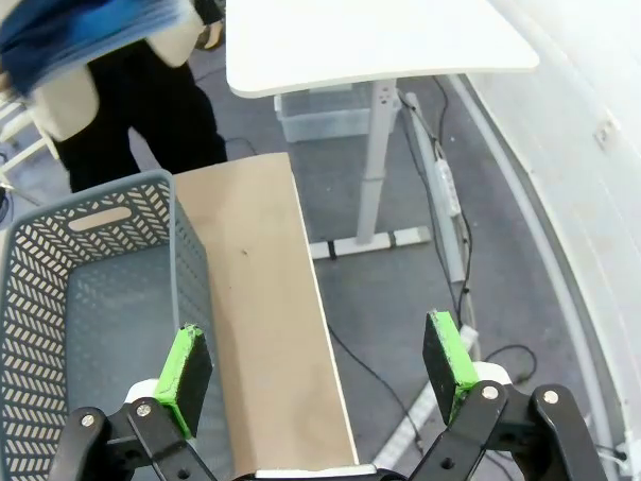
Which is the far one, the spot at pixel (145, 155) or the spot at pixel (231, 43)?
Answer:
The spot at pixel (145, 155), it's more distant.
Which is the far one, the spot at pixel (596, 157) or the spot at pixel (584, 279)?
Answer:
The spot at pixel (584, 279), it's more distant.
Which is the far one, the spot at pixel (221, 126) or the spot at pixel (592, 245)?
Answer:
The spot at pixel (221, 126), it's more distant.
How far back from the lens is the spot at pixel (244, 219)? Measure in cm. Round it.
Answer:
The camera is 47 cm from the spot at pixel (244, 219).
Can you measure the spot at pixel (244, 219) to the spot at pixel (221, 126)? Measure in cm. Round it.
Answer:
The distance is about 141 cm.
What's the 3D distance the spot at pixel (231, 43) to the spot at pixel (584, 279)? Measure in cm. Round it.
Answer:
Roughly 139 cm.
